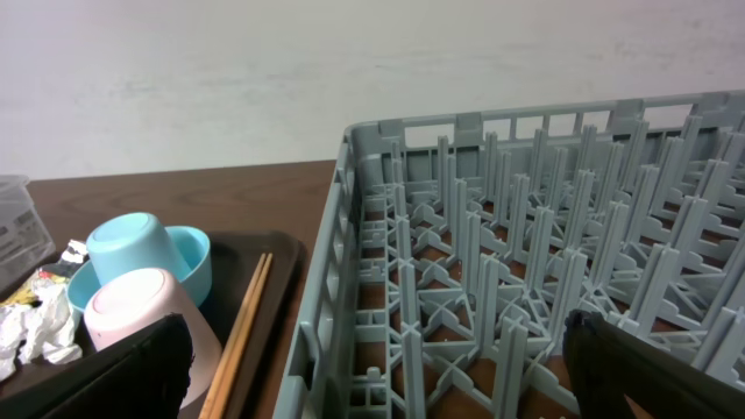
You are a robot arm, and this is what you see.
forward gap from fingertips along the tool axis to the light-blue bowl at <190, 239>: 25 centimetres.
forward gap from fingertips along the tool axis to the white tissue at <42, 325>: 16 centimetres.
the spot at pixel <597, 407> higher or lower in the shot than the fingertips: Lower.
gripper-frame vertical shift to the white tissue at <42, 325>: Down: 14 centimetres.
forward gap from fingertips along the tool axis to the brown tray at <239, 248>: 29 centimetres.
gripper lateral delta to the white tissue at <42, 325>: Left: 27 centimetres.
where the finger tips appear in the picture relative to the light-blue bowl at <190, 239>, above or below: Below.
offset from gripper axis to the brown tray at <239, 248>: Left: 15 centimetres, down: 15 centimetres.
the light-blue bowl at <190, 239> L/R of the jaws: Left.
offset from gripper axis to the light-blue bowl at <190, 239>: Left: 18 centimetres, down: 11 centimetres.
